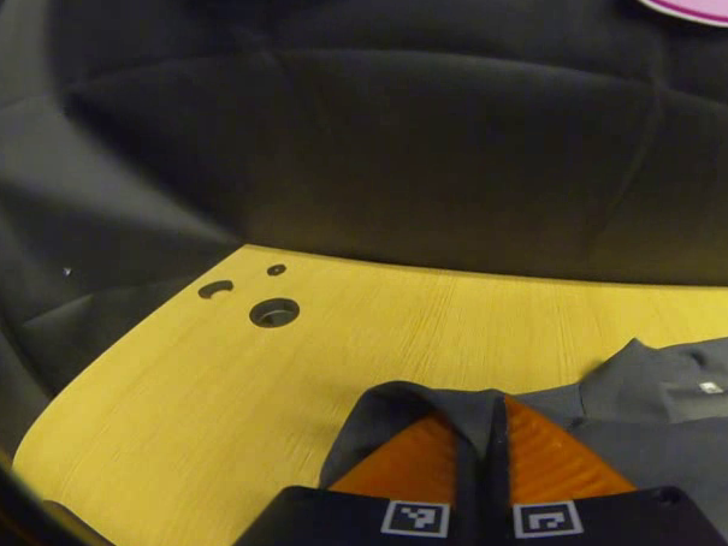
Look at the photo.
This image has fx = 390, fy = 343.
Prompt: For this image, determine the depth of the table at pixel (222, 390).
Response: 30.2 centimetres

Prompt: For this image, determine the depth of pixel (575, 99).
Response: 24.0 centimetres

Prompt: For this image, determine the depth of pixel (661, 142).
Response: 23.4 centimetres

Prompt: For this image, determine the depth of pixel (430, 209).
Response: 37.6 centimetres

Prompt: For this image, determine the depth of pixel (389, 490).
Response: 8.8 centimetres

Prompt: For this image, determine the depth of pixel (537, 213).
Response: 33.8 centimetres

